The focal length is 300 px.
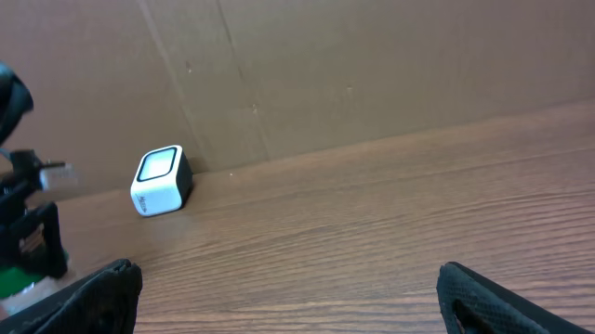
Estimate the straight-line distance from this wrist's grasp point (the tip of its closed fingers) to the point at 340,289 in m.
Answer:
0.238

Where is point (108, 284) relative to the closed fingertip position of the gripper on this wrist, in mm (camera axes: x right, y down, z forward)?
(-50, -3, -14)

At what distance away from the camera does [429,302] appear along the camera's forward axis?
271 millimetres

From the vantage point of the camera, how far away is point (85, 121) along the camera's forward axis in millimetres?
679

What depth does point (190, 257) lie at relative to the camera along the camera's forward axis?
1.384 ft

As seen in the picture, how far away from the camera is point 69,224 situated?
0.629 meters

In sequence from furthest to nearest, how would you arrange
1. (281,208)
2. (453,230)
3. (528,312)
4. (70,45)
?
(70,45) > (281,208) > (453,230) > (528,312)

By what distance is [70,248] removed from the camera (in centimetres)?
53.6

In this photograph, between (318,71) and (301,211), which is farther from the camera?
(318,71)

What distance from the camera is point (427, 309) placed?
0.266 metres

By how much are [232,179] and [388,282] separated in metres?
0.398

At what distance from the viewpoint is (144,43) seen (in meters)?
0.580

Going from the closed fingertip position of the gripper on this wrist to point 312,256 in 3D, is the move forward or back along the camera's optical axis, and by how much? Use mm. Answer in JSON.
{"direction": "forward", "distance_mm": 267}

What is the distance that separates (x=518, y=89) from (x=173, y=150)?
0.659 metres

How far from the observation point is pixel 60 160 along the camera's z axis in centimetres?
73.6

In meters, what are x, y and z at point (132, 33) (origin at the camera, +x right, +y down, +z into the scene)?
(-0.312, -0.254, 0.575)

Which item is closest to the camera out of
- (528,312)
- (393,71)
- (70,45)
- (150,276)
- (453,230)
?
(528,312)

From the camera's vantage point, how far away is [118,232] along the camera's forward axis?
0.542m

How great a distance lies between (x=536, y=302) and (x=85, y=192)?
0.916 m

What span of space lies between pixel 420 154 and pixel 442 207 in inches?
6.03

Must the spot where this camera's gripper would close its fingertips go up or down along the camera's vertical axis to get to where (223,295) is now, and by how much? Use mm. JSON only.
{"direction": "down", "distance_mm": 114}

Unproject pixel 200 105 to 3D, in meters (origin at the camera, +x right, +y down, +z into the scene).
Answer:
(-0.196, -0.126, 0.625)

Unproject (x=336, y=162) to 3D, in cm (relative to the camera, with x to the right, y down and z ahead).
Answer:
(7.7, -0.6, 56.5)

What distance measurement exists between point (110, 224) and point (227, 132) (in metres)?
0.290

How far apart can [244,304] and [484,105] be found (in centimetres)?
53.9

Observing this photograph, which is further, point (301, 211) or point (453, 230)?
point (301, 211)

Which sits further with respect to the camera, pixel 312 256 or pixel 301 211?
pixel 301 211
